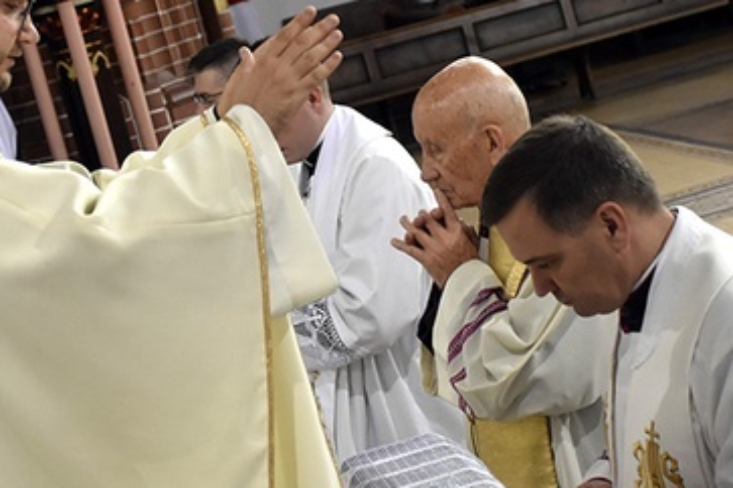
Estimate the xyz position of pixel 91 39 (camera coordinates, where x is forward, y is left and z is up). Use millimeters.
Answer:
(5588, 973, 725)

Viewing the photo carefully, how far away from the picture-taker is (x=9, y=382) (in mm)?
2450

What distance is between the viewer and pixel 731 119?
1101 centimetres

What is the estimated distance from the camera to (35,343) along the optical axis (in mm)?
2447

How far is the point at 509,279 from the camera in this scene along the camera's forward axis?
3.15 m

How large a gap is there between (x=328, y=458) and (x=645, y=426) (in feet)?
1.84

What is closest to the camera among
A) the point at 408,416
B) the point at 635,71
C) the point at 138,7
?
the point at 408,416

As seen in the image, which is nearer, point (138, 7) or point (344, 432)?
point (344, 432)

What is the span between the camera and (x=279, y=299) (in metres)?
2.52

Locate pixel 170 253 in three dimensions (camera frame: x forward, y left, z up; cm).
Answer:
(245, 31, -1)

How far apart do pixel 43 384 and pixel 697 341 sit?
1.01 m

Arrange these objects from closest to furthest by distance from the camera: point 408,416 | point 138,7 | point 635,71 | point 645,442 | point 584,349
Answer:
point 645,442, point 584,349, point 408,416, point 138,7, point 635,71

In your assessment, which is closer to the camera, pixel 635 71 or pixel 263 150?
pixel 263 150

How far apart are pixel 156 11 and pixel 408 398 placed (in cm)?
347

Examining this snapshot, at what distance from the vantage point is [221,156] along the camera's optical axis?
252 centimetres

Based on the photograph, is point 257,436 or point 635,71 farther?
point 635,71

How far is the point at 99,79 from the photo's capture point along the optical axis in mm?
5947

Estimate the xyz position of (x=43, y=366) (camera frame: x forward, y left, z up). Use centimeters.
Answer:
(245, 51, -19)

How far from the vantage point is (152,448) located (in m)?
2.46

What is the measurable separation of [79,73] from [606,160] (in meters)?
3.01

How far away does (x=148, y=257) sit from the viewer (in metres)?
2.44

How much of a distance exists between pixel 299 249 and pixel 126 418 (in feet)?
1.28

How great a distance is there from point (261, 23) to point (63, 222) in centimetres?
1536
